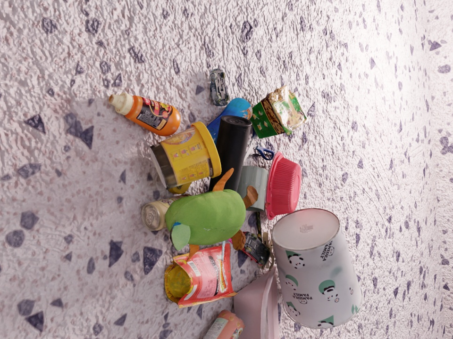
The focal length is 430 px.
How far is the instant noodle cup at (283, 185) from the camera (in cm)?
118.1
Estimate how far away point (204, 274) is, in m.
0.95
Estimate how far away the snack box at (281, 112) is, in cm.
113.3
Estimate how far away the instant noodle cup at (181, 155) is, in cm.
87.3
